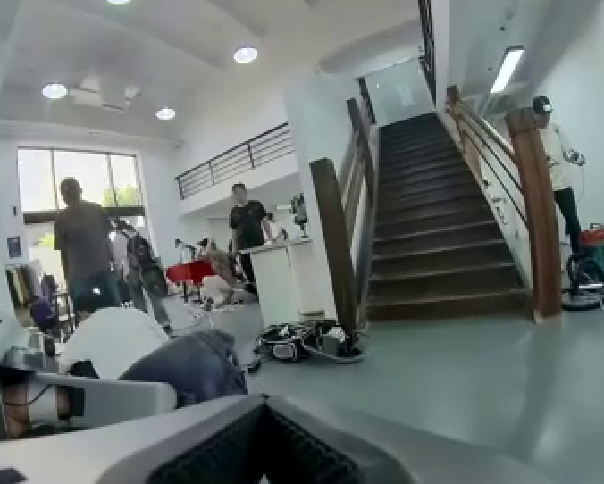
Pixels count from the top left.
Say how far pixel (36, 195) is from pixel (479, 200). (in m) Roughly is fine.

8.7 m

Say whether pixel (463, 49) is located less than 0.96 m from the camera that shot this.

no

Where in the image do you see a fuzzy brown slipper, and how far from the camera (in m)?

I'd need a view that shows the fuzzy brown slipper, and this one doesn't.

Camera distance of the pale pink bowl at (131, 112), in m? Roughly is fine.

I don't see a pale pink bowl.

Locate any cloth and estimate the distance from the camera (m).

(184, 363), 0.2 m

